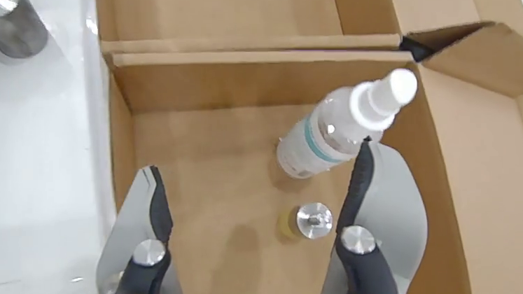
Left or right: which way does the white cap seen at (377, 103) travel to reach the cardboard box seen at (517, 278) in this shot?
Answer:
Right
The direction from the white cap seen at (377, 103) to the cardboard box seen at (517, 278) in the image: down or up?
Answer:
Down
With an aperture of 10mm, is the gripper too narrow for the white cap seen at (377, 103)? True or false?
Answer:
True
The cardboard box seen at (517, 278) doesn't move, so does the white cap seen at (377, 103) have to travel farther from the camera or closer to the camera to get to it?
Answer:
Farther
